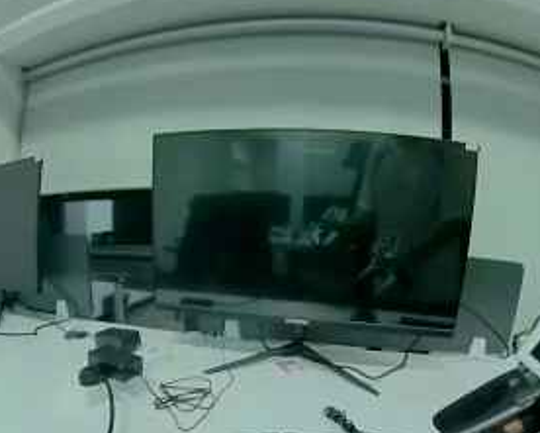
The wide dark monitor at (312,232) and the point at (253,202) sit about twelve centimetres from each other.
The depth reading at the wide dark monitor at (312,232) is fifty-four centimetres.
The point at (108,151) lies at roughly one hundred eleven centimetres from the camera.
